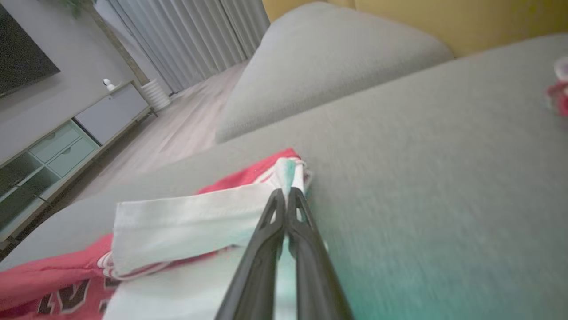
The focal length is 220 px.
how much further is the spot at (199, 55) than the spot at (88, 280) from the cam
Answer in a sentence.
Relative to the spot at (88, 280), the spot at (199, 55) is further back by 3.04 m.
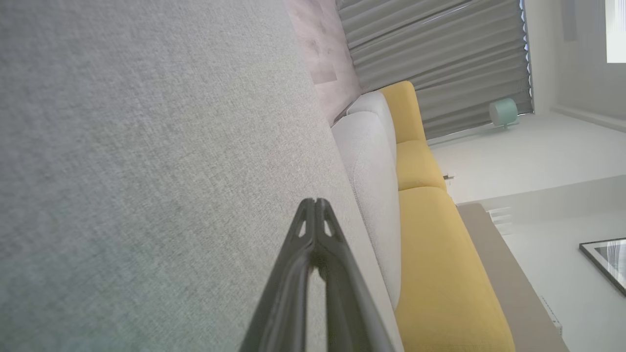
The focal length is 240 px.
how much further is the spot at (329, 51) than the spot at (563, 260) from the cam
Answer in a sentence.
Relative to the spot at (563, 260), the spot at (329, 51) is further back by 0.82 m.
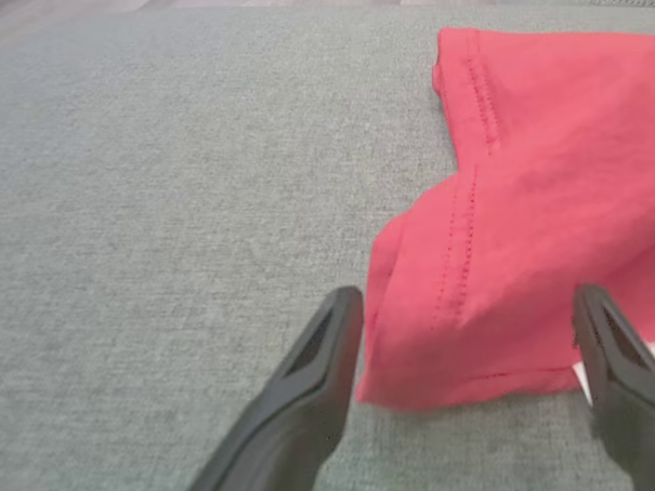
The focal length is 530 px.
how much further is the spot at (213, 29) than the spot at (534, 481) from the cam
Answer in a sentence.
Relative to the spot at (534, 481), the spot at (213, 29) is further back by 0.24 m.
